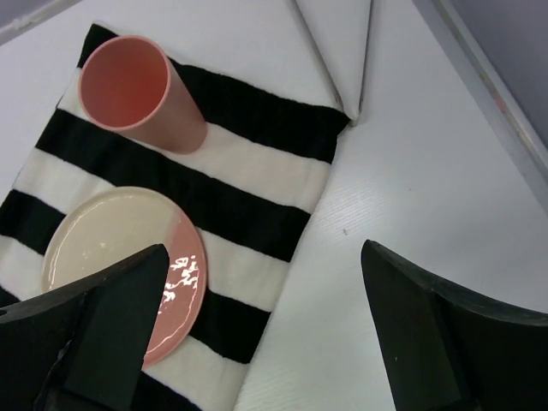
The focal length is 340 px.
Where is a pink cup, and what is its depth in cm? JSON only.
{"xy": [134, 94], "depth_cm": 34.7}
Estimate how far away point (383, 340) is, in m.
0.123
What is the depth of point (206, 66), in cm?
42.4
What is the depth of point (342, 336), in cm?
35.2
